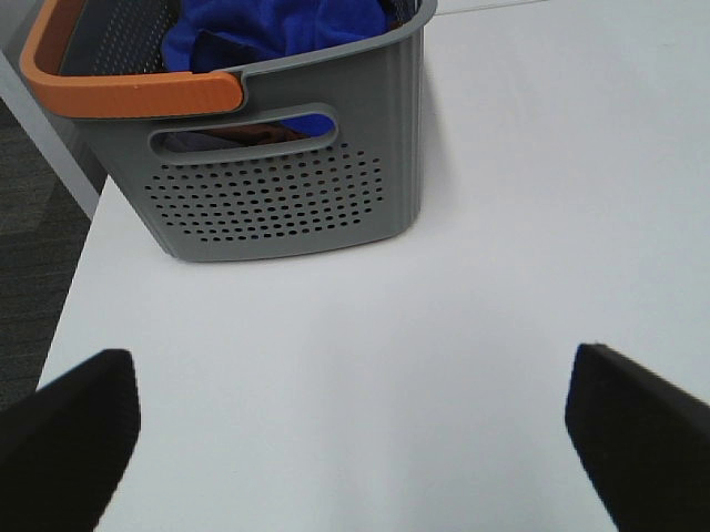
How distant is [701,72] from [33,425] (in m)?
0.654

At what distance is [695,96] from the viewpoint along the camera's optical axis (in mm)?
538

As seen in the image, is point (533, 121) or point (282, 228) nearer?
point (282, 228)

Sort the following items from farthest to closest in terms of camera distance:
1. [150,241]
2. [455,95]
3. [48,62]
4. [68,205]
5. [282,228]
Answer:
[68,205] → [455,95] → [150,241] → [282,228] → [48,62]

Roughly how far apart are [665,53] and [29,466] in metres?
0.672

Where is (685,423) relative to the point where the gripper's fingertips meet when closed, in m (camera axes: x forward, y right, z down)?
(-0.036, 0.051, -0.004)

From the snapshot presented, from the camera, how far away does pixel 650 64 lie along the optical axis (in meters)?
0.577

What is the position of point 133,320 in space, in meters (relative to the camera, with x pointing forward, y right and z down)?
(0.442, -0.176, 0.063)

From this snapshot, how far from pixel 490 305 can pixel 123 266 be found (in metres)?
0.312

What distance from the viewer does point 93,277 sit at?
1.559 feet

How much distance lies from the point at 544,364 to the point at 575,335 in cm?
3.4

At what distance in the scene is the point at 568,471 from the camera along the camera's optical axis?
1.101ft

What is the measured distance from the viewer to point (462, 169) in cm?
51.1

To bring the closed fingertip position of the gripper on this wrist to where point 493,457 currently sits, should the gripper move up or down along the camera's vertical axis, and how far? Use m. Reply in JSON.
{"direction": "down", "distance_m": 0.103}

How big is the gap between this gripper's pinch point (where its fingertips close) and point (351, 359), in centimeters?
28.4

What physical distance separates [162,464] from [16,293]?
4.145ft

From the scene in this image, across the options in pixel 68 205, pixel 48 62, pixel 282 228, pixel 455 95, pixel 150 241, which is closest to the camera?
pixel 48 62

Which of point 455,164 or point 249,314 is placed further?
point 455,164

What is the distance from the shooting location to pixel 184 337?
16.81 inches

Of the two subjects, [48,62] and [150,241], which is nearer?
[48,62]

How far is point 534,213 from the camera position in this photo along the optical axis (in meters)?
0.467

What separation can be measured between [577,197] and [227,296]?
1.008 feet

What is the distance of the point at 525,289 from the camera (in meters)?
0.421

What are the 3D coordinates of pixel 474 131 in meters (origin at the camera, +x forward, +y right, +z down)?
(0.542, 0.120, -0.109)

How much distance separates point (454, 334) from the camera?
0.403 metres

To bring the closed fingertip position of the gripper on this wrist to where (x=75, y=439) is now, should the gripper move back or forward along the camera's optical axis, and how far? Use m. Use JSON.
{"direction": "back", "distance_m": 0.026}

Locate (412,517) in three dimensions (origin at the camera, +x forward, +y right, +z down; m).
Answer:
(0.329, 0.035, 0.164)
